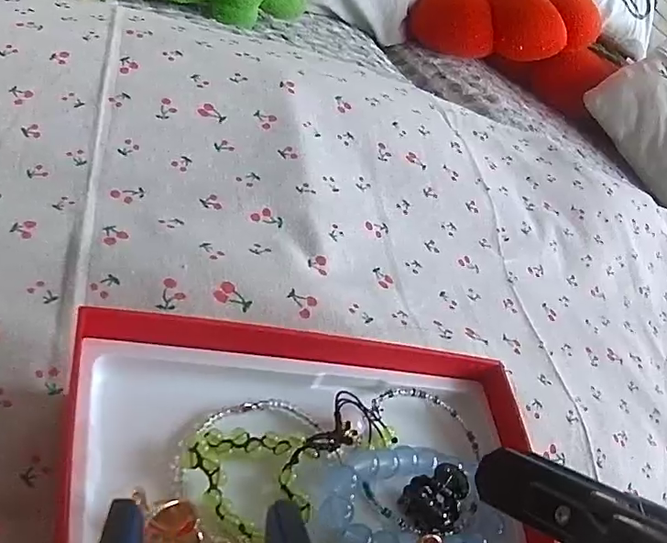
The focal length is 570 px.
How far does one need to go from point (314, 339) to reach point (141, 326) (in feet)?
0.204

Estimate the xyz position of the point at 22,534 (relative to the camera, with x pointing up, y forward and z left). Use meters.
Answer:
(-0.087, 0.153, 0.102)

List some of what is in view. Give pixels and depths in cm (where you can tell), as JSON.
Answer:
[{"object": "red box", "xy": [289, 342], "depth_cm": 20.2}, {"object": "green bead bracelet", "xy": [214, 459]}, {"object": "black charm", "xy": [436, 489], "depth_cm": 19.0}, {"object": "blue bead bracelet", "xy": [354, 524]}]

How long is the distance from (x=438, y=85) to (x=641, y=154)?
324 mm

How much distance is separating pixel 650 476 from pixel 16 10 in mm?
545

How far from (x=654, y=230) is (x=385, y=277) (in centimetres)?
40.0

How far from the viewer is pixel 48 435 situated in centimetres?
18.3

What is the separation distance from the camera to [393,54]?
0.779m

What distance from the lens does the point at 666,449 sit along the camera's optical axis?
360 millimetres

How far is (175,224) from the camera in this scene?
0.287 meters

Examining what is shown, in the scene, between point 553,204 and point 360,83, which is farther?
point 553,204

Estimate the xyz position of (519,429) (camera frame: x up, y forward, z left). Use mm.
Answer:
(-62, 222, -80)

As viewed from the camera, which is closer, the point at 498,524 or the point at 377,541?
the point at 377,541

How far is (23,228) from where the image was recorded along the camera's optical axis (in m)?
0.240

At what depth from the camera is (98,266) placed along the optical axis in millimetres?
243

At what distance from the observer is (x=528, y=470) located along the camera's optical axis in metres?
0.160

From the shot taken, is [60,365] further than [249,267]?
No

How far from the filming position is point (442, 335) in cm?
31.7
